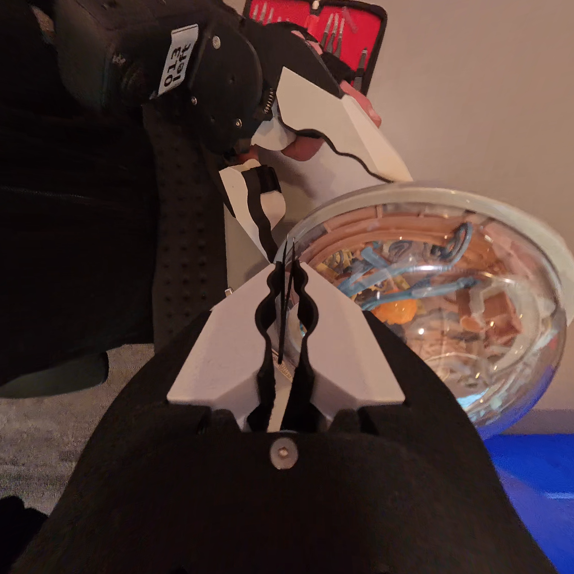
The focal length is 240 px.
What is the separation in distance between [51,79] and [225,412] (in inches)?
11.58

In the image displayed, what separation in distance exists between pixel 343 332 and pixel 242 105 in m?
0.162

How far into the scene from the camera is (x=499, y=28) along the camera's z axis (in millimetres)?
294

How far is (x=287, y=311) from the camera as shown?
16.1 centimetres

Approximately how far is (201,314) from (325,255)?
0.091 meters

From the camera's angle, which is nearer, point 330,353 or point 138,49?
point 330,353

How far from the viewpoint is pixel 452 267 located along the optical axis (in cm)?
12.9

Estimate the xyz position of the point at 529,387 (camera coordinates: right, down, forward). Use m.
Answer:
(0.133, 0.055, 0.132)

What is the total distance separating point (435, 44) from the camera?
0.301m

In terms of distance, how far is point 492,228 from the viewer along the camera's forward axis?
12.4cm

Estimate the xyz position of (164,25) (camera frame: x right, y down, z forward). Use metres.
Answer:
(-0.061, -0.130, 0.119)

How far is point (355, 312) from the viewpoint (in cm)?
9.4

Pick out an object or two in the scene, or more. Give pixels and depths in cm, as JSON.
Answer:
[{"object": "red tool case", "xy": [335, 34], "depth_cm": 30.6}, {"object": "tweezers", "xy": [284, 310], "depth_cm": 15.5}, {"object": "ball", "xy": [450, 295], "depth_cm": 13.1}]

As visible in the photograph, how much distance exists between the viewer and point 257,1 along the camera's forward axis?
1.037ft

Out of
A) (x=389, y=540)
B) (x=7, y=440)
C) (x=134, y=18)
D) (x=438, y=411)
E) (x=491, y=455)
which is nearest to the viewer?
(x=389, y=540)

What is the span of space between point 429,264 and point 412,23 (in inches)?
14.67

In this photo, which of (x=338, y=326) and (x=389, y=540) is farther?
(x=338, y=326)

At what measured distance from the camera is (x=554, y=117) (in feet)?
0.943
